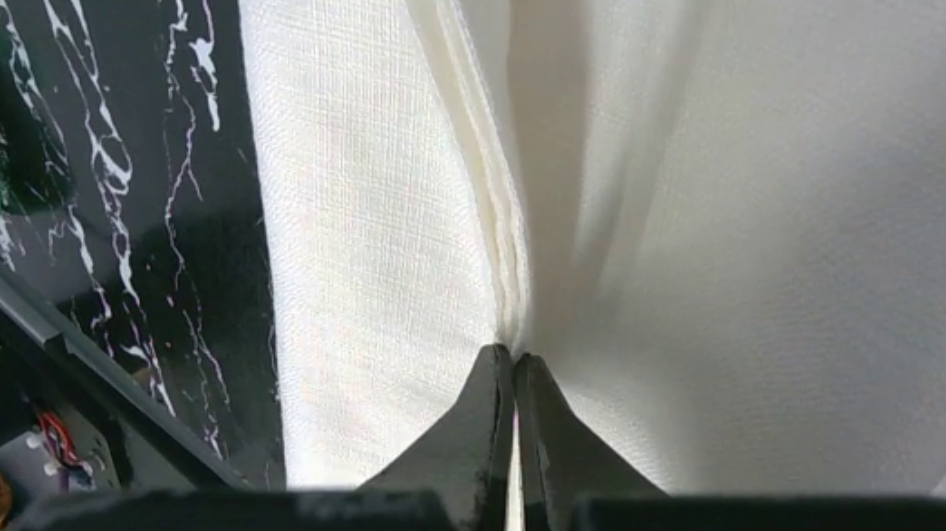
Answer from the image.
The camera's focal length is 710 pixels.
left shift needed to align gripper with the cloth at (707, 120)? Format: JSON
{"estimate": false}
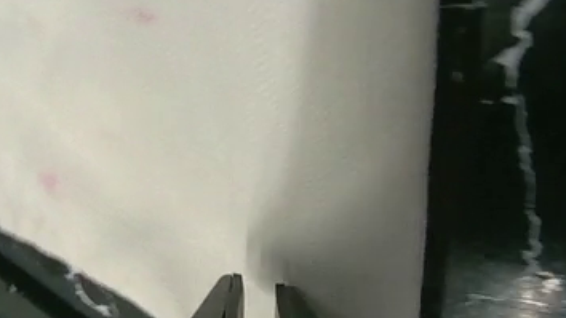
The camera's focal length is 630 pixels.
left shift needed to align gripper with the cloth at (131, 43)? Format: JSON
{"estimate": true}
